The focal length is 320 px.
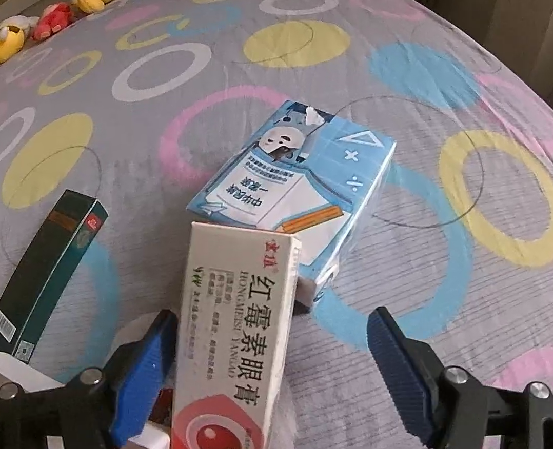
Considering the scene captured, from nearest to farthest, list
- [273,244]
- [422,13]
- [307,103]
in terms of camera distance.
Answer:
1. [273,244]
2. [307,103]
3. [422,13]

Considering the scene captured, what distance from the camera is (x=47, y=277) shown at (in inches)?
5.46

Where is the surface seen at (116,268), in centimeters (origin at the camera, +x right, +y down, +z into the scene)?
(-8.8, 2.4, 15.6)

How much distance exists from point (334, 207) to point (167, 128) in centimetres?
15.3

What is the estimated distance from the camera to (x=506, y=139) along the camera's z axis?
0.183m

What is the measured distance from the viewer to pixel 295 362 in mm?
125

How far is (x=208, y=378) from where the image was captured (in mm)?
85

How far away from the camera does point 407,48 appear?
253mm

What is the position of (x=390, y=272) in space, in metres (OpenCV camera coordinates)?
(0.054, 0.023, 0.142)

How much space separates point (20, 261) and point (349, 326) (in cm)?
19.0

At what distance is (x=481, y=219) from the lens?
0.152 meters

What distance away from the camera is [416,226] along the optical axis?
154 mm

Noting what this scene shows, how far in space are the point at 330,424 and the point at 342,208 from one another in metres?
0.088

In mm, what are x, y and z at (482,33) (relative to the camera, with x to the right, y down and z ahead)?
(564, -529, 608)

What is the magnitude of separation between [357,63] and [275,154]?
0.165 metres

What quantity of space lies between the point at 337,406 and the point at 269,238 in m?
0.080

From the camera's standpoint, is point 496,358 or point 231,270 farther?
point 496,358

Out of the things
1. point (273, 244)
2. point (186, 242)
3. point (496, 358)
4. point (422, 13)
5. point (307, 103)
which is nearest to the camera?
point (273, 244)

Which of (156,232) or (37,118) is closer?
(156,232)

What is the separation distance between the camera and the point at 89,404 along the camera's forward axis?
0.058m

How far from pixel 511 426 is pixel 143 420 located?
3.94 inches

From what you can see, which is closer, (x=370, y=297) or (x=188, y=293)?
(x=188, y=293)

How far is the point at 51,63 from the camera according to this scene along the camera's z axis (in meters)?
0.355
